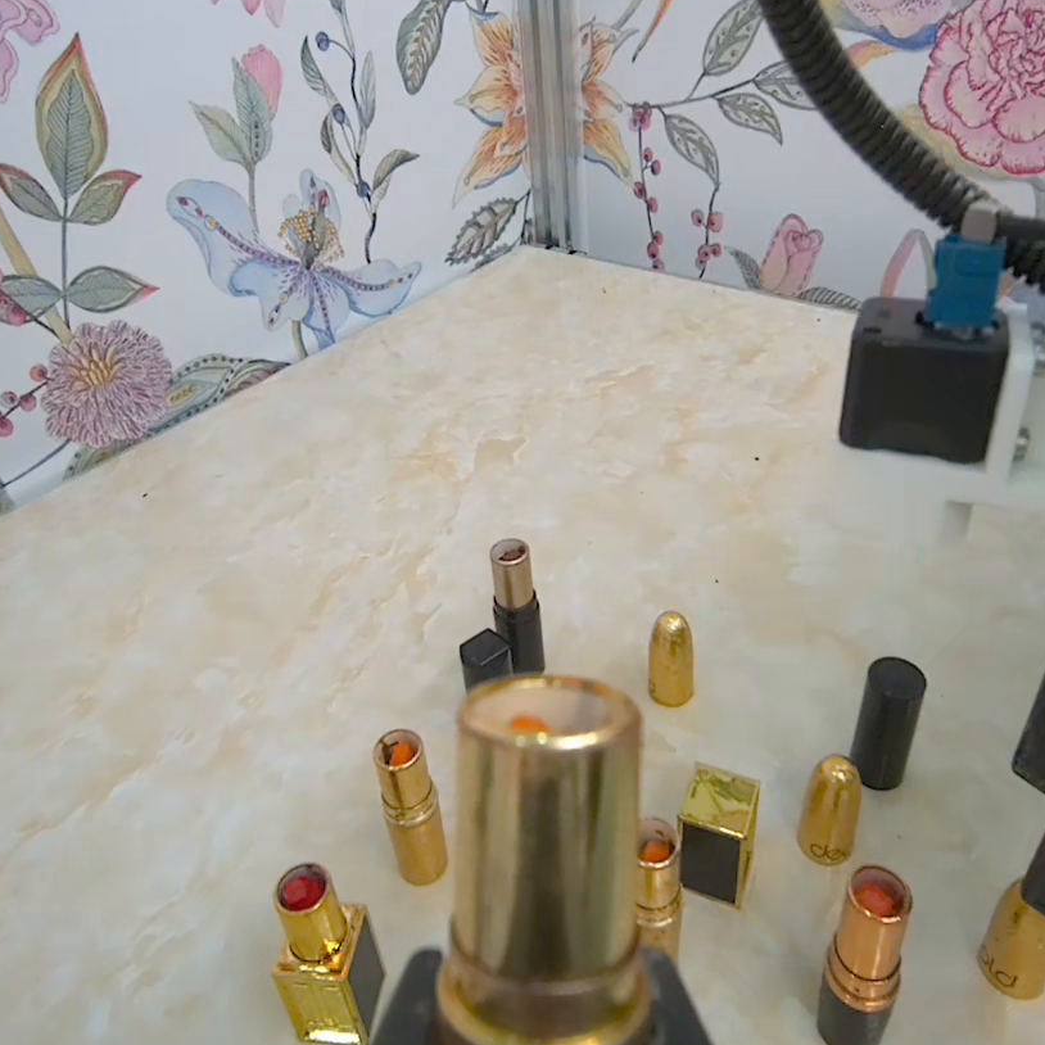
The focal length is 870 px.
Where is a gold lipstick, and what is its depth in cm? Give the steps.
Location: (542, 985)
Opposite edges: (438, 989), (647, 989)
Span in the image = 647 - 438 = 209 px
True span ≈ 1.8 cm
Distance from the camera = focal length × true span / span in the image = 870 × 1.8 / 209 = 7.5 cm
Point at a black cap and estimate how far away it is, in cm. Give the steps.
Location: (892, 684)
Opposite edges: (872, 788), (901, 658)
Span in the image = √((901 - 872)² + (788 - 658)²) = 133 px
True span ≈ 5.0 cm
Distance from the camera = focal length × true span / span in the image = 870 × 5.0 / 133 = 32.7 cm
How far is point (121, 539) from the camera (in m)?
0.500
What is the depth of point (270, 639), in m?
0.427
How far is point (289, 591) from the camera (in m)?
0.454
